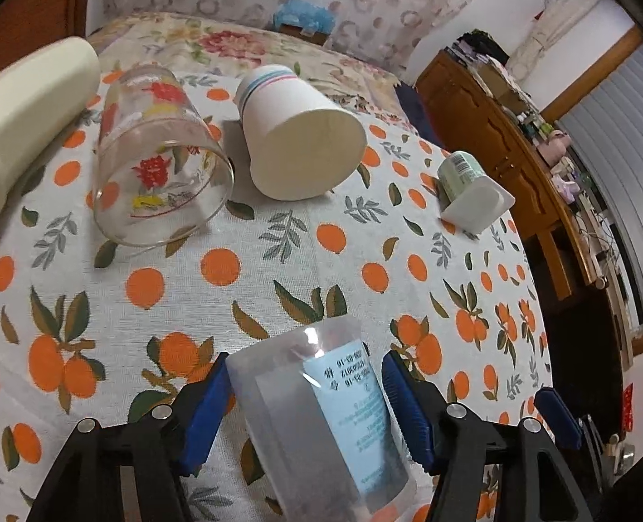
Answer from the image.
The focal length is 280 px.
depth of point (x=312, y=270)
approx. 0.16 meters

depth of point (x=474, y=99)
approx. 1.30 meters

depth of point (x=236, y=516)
approx. 0.08 meters

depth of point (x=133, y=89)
approx. 0.10 meters

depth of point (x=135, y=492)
approx. 0.07 meters

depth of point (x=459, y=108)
approx. 1.42 meters

